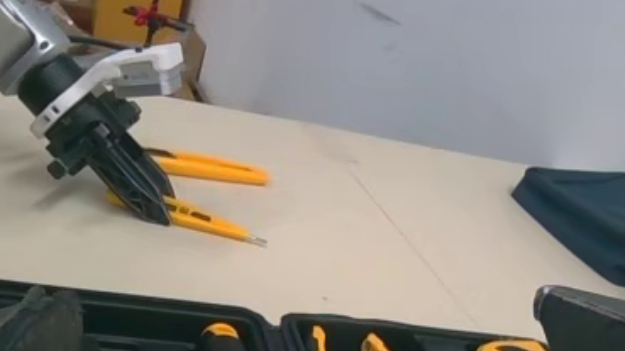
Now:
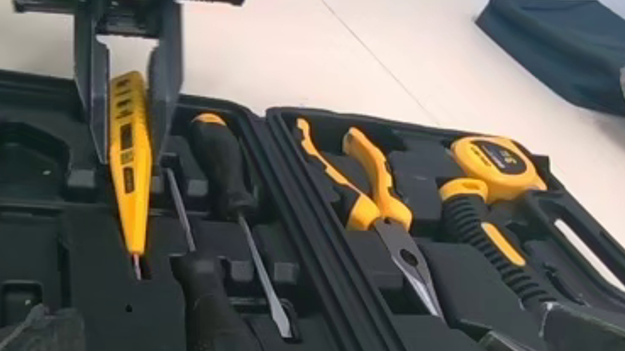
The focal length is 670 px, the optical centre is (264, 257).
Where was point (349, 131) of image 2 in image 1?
[368, 337]
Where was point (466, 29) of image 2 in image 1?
[502, 204]
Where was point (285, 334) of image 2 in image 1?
out of view
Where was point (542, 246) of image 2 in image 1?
out of view
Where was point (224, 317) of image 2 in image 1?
out of view
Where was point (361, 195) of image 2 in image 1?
out of view
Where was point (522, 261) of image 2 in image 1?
out of view
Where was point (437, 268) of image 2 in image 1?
out of view
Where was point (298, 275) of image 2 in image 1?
out of view
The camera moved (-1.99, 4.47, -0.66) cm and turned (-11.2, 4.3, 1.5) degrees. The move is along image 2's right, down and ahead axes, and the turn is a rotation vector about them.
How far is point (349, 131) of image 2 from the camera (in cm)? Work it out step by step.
Match in image 1: (368, 337)
Lens distortion: small
Without the rotation = (368, 337) rotated by (11.2, -4.3, -1.5) degrees = (317, 203)
Parallax in y = 203 - 131 = 72 px
Pixels from centre = 203 - 257 = -54 px
Depth = (focal length * move down - pixels from centre * move ahead) / parallax = (670 * 4.47 - (-54) * (-0.66)) / 72 = (2994.9 - 35.64) / 72 = 2959.26 / 72 = 41.1 cm
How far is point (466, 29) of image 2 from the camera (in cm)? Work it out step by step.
Match in image 1: (502, 204)
Lens distortion: small
Without the rotation = (502, 204) rotated by (11.2, -4.3, -1.5) degrees = (451, 66)
Parallax in y = 66 - 29 = 37 px
Pixels from centre = 66 - 257 = -191 px
Depth = (focal length * move down - pixels from centre * move ahead) / parallax = (670 * 4.47 - (-191) * (-0.66)) / 37 = (2994.9 - 126.06) / 37 = 2868.84 / 37 = 77.5 cm
